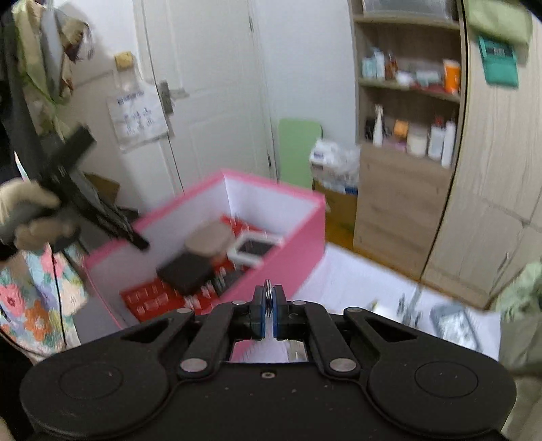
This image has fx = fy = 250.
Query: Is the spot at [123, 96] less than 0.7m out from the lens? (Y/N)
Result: N.
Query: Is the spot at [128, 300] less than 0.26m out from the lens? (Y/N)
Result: N.
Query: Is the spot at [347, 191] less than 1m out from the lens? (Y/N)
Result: N.
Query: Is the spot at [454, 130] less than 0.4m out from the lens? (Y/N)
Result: N.
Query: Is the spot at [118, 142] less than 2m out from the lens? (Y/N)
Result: Y.
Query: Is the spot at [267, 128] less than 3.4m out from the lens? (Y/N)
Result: Y.
